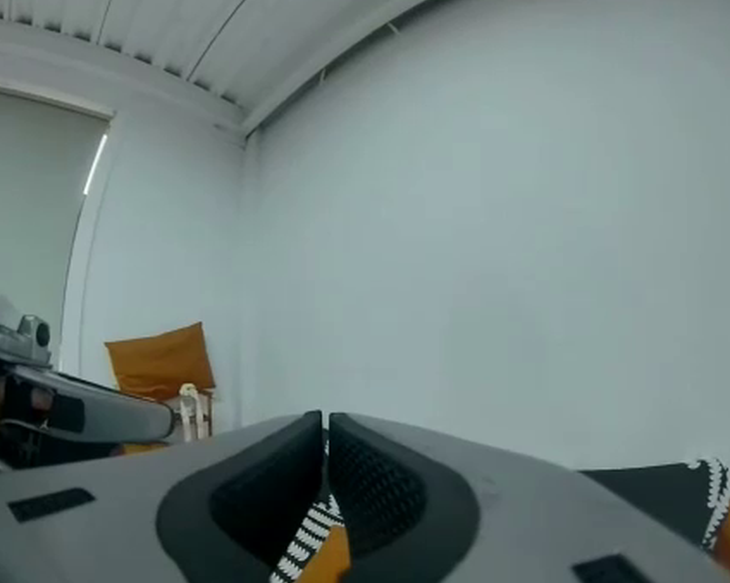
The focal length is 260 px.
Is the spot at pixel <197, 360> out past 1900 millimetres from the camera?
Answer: No.
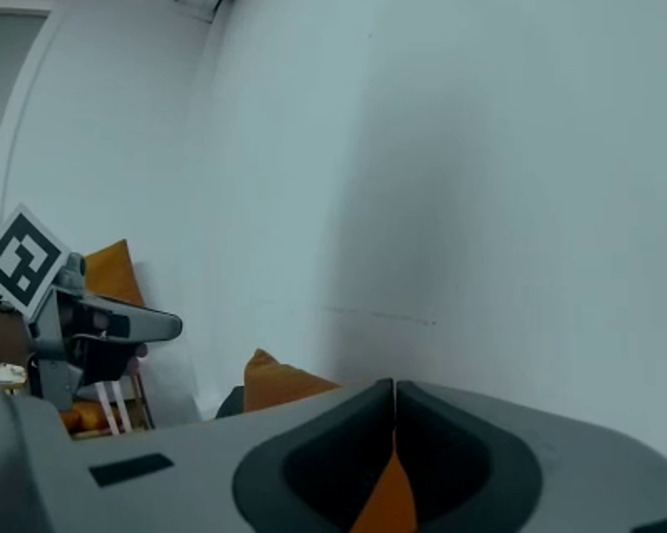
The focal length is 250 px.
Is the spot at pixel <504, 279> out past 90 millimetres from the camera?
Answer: Yes.
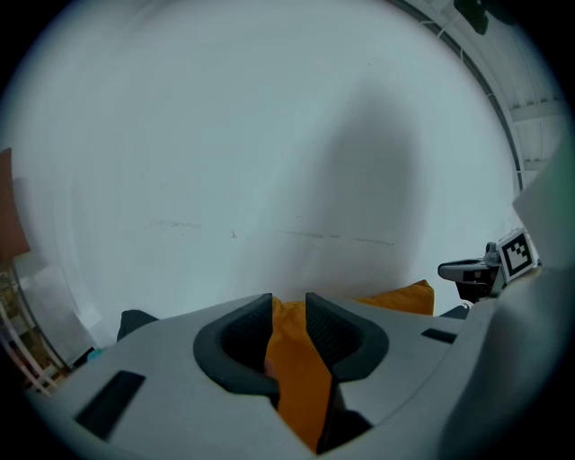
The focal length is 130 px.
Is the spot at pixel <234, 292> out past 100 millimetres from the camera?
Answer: Yes.
